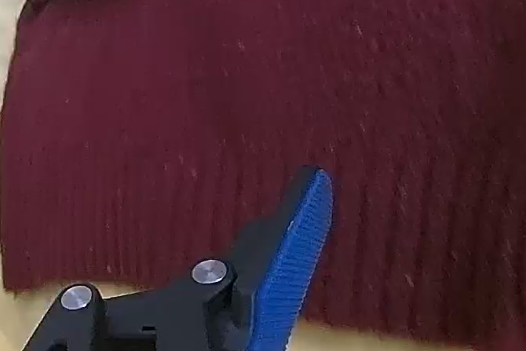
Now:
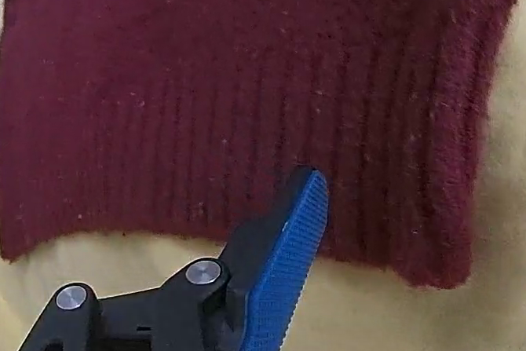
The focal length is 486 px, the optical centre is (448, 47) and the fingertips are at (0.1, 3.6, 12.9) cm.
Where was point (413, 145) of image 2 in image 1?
[511, 256]
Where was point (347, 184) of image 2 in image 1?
[434, 280]
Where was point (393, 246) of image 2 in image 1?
[479, 332]
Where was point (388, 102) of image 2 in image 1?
[476, 209]
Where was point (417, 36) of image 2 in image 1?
[507, 154]
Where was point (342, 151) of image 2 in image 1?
[429, 250]
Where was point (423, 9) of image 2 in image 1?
[512, 130]
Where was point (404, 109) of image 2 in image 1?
[499, 220]
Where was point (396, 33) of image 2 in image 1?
[483, 147]
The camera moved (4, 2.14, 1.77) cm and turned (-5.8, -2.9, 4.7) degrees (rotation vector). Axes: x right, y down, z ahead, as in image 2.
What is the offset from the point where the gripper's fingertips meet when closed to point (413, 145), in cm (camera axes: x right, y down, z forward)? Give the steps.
Same point in image 1: (511, 256)
Lens distortion: noticeable, but triangulation still works here
Corrected for the turn = (511, 256) rotated by (5.8, 2.9, -4.7) degrees = (548, 195)
Disparity in x = 548 - 413 = 135 px
Pixels from centre = 548 - 448 = 100 px
Depth = (focal length × move right - pixels from centre × move ahead) / disparity = (486 × 4 - 100 × 1.77) / 135 = (1944 - 177) / 135 = 1767 / 135 = 13.1 cm
Right of the camera = (x - centre x) × depth / focal length = (413 - 448) × 13.1 / 486 = -0.9 cm
Down from the camera = (y - centre y) × depth / focal length = (145 - 47) × 13.1 / 486 = 2.6 cm
From the fingertips = (right, down, depth) - fingertips = (-0.9, 2.6, 13.1) - (0.1, 3.6, 12.9) = (-1.0, -1.0, 0.2) cm
Is that point where the fingertips would close? yes
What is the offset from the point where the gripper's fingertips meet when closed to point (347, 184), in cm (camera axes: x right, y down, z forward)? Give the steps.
Same point in image 1: (434, 280)
Lens distortion: noticeable, but triangulation still works here
Corrected for the turn = (434, 280) rotated by (5.8, 2.9, -4.7) degrees = (475, 222)
Disparity in x = 475 - 347 = 128 px
Pixels from centre = 475 - 448 = 27 px
Depth = (focal length × move right - pixels from centre × move ahead) / disparity = (486 × 4 - 27 × 1.77) / 128 = (1944 - 47.79) / 128 = 1896.21 / 128 = 14.8 cm
Right of the camera ≈ -3.2 cm
Down from the camera ≈ 4.4 cm
From the fingertips = (right, down, depth) - fingertips = (-3.2, 4.4, 14.8) - (0.1, 3.6, 12.9) = (-3.3, 0.8, 1.9) cm
Is that point where the fingertips would close? no
